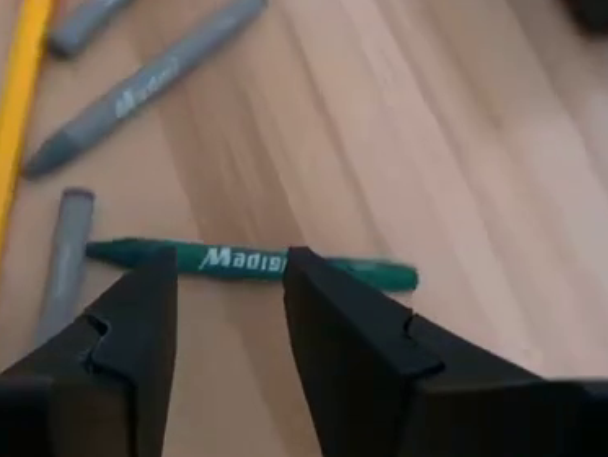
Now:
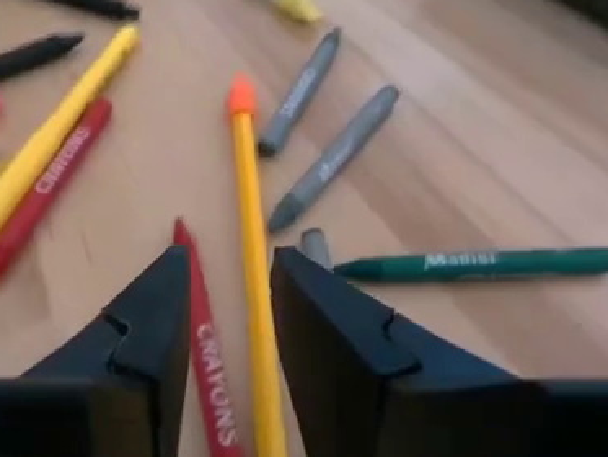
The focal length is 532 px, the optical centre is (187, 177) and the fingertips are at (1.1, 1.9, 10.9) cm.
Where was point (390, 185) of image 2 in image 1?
[208, 135]
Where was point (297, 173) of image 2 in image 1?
[90, 95]
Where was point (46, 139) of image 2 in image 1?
out of view
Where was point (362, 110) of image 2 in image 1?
[212, 14]
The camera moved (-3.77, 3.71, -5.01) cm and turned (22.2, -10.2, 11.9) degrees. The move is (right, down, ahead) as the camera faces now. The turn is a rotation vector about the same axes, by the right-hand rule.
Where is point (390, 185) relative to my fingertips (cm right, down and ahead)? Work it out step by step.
Match in image 1: (208, 135)
Lens distortion: small
Without the rotation = (208, 135) rotated by (-22.2, 10.2, -11.9) degrees = (321, 333)
Disparity in y = 333 - 185 = 148 px
Pixels from centre = 333 - 177 = 156 px
Depth = (focal length * move down - pixels from centre * move ahead) / disparity = (532 * 3.71 - 156 * (-5.01)) / 148 = (1973.72 - (-781.56)) / 148 = 2755.28 / 148 = 18.6 cm
Right of the camera = (x - centre x) * depth / focal length = (390 - 187) * 18.6 / 532 = 7.1 cm
Down from the camera = (y - centre y) * depth / focal length = (185 - 177) * 18.6 / 532 = 0.3 cm
Offset = (right, down, depth) - fingertips = (7.1, 0.3, 18.6) - (1.1, 1.9, 10.9) = (6.0, -1.6, 7.7) cm
Between the fingers? no
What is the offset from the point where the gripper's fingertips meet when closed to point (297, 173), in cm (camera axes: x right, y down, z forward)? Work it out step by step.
Match in image 1: (90, 95)
Lens distortion: small
Without the rotation = (90, 95) rotated by (-22.2, 10.2, -11.9) degrees = (192, 315)
Disparity in y = 315 - 173 = 142 px
Pixels from centre = 315 - 177 = 138 px
Depth = (focal length * move down - pixels from centre * move ahead) / disparity = (532 * 3.71 - 138 * (-5.01)) / 142 = (1973.72 - (-691.38)) / 142 = 2665.1 / 142 = 18.8 cm
Right of the camera = (x - centre x) * depth / focal length = (297 - 187) * 18.8 / 532 = 3.9 cm
Down from the camera = (y - centre y) * depth / focal length = (173 - 177) * 18.8 / 532 = -0.1 cm
Offset = (right, down, depth) - fingertips = (3.9, -0.1, 18.8) - (1.1, 1.9, 10.9) = (2.8, -2.0, 7.9) cm
Between the fingers? no
